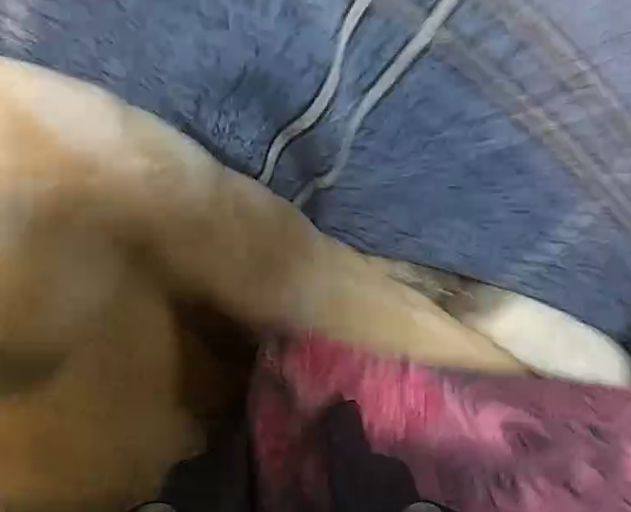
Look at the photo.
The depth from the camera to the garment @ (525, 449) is 0.129 m.
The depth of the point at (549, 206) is 0.125 m.
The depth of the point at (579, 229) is 0.130 m.
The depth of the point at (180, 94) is 0.097 m.
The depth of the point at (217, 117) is 0.102 m.
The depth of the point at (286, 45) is 0.093 m.
